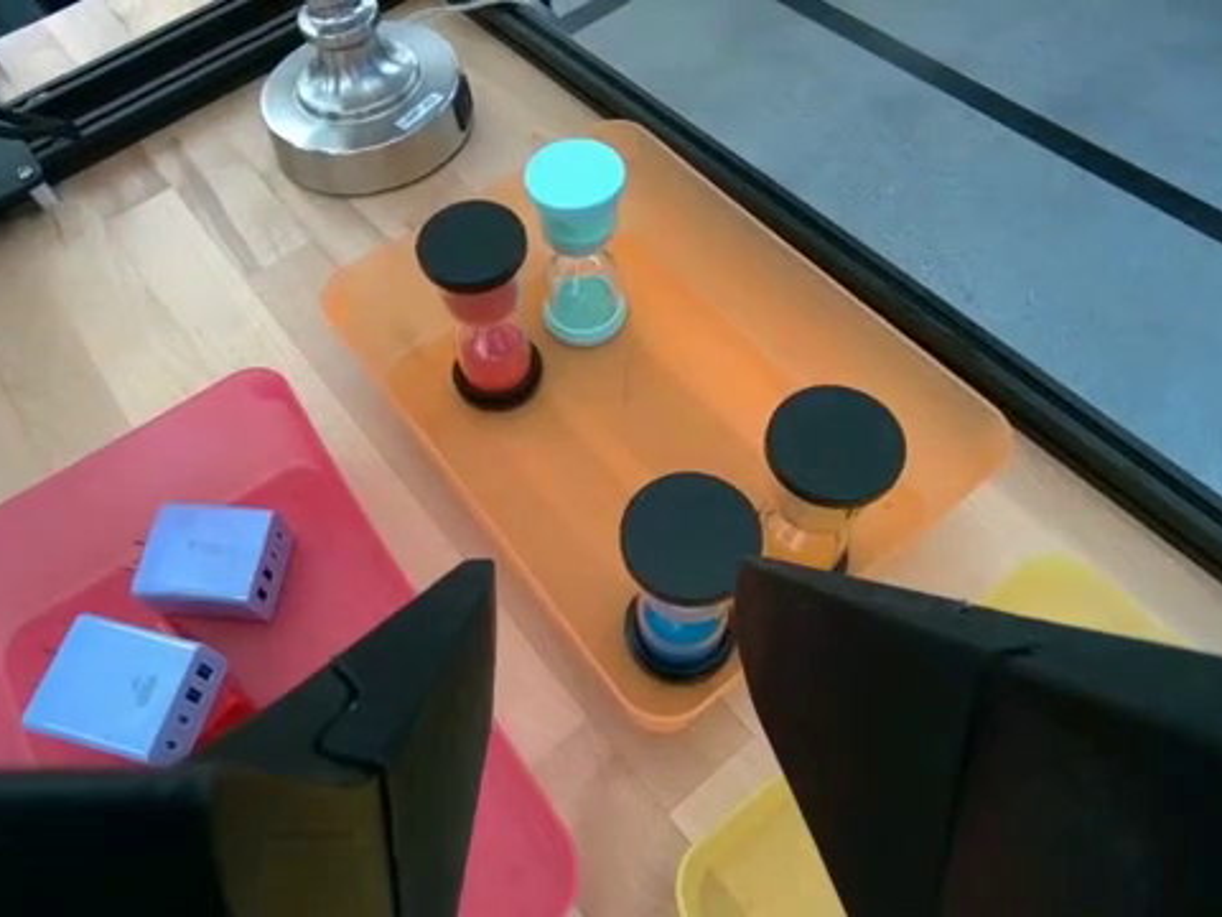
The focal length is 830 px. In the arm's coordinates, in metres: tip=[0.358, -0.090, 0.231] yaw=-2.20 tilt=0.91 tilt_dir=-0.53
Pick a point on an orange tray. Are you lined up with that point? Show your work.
Orange tray: at (910, 383)
Where the gripper would land if lowered straight down: (651, 834)
Offset right in the image: about 0.136 m
Offset up in the image: about 0.198 m
Image right, in the arm's axes = (cos(yaw), sin(yaw)) = (cos(-2.20), sin(-2.20)) = (-0.589, -0.808)
Image up, in the arm's axes = (-sin(yaw), cos(yaw)) = (0.808, -0.589)
Move = offset right * image right + offset up * image up = 0.136 * (-0.589, -0.808) + 0.198 * (0.808, -0.589) = (0.080, -0.227) m
Goal = tip + move = (0.358, -0.090) + (0.080, -0.227) = (0.438, -0.317) m
Distance to move = sqrt(0.080^2 + (-0.227)^2) = 0.241 m
Lined up (within 0.02 m)? 0.241 >= 0.02, so no
